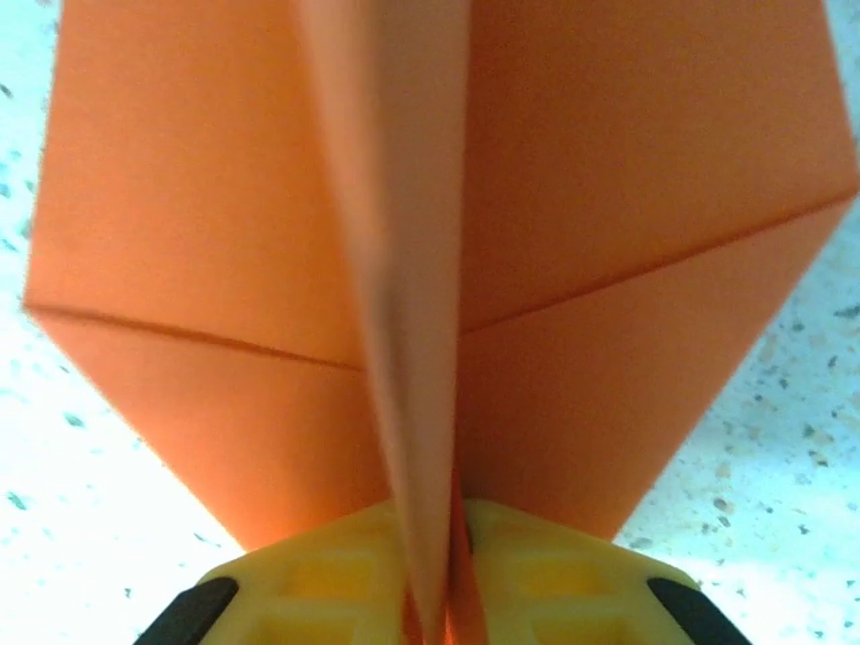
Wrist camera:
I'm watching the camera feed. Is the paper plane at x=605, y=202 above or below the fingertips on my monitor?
Above.
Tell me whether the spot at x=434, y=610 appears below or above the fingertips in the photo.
Below.
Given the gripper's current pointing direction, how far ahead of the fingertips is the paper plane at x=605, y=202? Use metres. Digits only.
0.005
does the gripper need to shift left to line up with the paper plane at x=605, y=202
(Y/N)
N.
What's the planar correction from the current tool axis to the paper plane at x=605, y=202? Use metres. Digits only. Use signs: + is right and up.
(0.023, 0.056)
